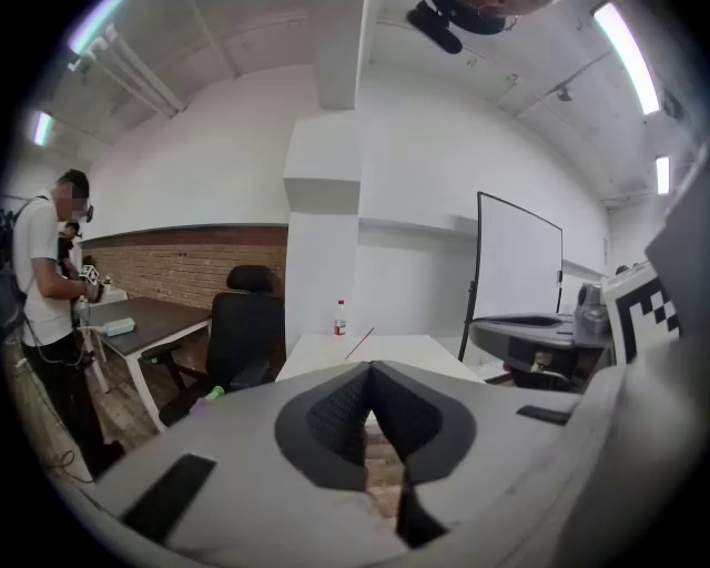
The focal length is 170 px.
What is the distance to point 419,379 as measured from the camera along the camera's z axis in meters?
0.078

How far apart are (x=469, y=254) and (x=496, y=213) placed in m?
0.400

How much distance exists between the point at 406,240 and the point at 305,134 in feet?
2.959

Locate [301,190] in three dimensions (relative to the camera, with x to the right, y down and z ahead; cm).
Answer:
(-30.7, -47.0, 78.2)

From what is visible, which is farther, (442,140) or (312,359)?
(442,140)

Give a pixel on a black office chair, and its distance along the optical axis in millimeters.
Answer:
(247,322), 904 millimeters

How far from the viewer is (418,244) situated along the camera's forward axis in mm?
1148

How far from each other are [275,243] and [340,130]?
807mm

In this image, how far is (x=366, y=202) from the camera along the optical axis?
0.937 m

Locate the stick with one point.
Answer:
(358, 342)

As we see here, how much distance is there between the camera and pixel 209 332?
0.939 metres

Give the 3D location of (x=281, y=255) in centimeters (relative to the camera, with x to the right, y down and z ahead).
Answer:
(-54.1, -17.1, 107.6)

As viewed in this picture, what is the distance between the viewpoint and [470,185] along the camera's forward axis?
0.996 meters

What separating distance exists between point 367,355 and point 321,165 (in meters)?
0.954

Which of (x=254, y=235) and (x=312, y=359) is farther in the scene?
(x=254, y=235)

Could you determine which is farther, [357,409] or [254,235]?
[254,235]

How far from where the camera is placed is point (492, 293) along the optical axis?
0.911m

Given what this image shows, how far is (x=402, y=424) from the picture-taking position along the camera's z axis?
0.071 meters

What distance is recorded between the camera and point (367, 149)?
2.974 ft

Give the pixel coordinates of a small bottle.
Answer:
(338, 320)
